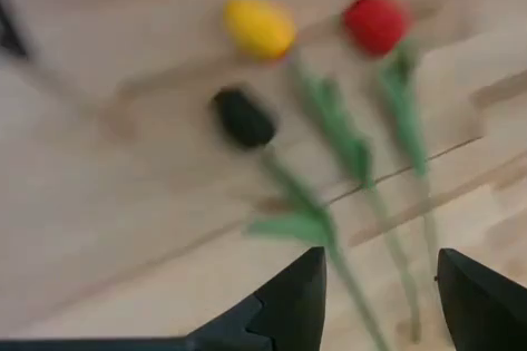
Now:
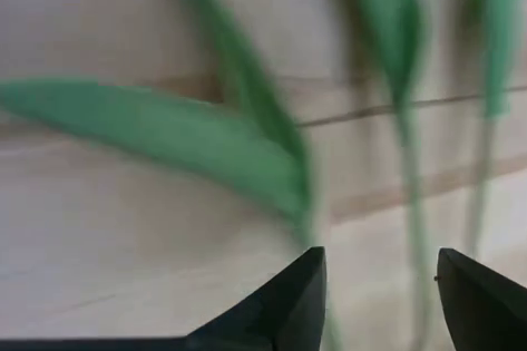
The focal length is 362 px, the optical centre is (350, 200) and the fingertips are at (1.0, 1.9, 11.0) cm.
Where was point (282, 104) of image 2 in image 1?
[314, 197]
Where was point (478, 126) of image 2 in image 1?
[416, 182]
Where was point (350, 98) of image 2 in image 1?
[345, 186]
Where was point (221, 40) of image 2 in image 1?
[279, 176]
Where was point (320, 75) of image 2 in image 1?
[329, 180]
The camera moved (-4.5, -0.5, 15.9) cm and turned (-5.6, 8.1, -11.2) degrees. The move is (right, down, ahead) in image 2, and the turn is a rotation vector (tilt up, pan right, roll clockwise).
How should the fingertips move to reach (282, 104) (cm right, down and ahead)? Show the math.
In image 1: (314, 197)
Lens distortion: small
Without the rotation = (314, 197) rotated by (5.6, -8.1, 11.2) degrees = (266, 149)
Shift in y = 149 - 104 = 45 px
Pixels from centre = 149 - 200 = -51 px
Depth = (focal length * move down - pixels from centre * move ahead) / shift = (362 * (-0.5) - (-51) * 15.9) / 45 = (-181 - (-810.9)) / 45 = 629.9 / 45 = 14.0 cm
Right of the camera = (x - centre x) * depth / focal length = (282 - 350) * 14.0 / 362 = -2.6 cm
Down from the camera = (y - centre y) * depth / focal length = (104 - 200) * 14.0 / 362 = -3.7 cm
Offset = (right, down, depth) - fingertips = (-2.6, -3.7, 14.0) - (1.0, 1.9, 11.0) = (-3.6, -5.6, 3.0) cm
Between the fingers? no
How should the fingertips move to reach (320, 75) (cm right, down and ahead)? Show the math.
In image 1: (329, 180)
Lens distortion: small
Without the rotation = (329, 180) rotated by (5.6, -8.1, 11.2) degrees = (285, 135)
Shift in y = 135 - 75 = 60 px
Pixels from centre = 135 - 200 = -65 px
Depth = (focal length * move down - pixels from centre * move ahead) / shift = (362 * (-0.5) - (-65) * 15.9) / 60 = (-181 - (-1033.5)) / 60 = 852.5 / 60 = 14.2 cm
Right of the camera = (x - centre x) * depth / focal length = (320 - 350) * 14.2 / 362 = -1.2 cm
Down from the camera = (y - centre y) * depth / focal length = (75 - 200) * 14.2 / 362 = -4.9 cm
Offset = (right, down, depth) - fingertips = (-1.2, -4.9, 14.2) - (1.0, 1.9, 11.0) = (-2.2, -6.8, 3.2) cm
Between the fingers? no
